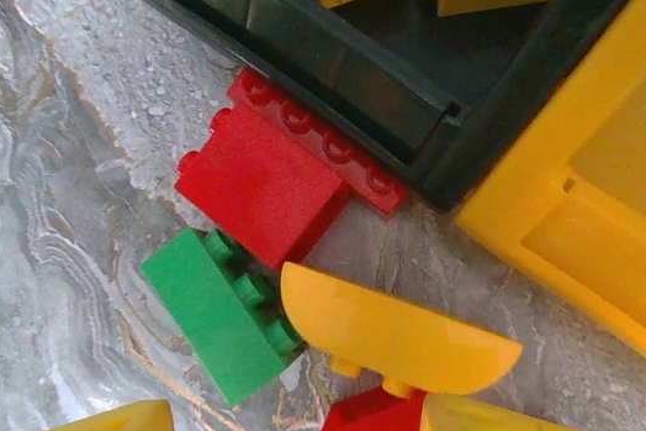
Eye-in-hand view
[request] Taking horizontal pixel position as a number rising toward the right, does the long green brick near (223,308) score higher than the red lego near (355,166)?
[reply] no
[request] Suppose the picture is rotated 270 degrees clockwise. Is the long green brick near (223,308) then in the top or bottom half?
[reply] bottom
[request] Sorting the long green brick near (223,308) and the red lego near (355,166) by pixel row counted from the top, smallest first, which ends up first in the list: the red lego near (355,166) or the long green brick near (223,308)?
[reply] the red lego
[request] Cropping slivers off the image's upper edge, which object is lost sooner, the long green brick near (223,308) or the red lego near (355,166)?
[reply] the red lego
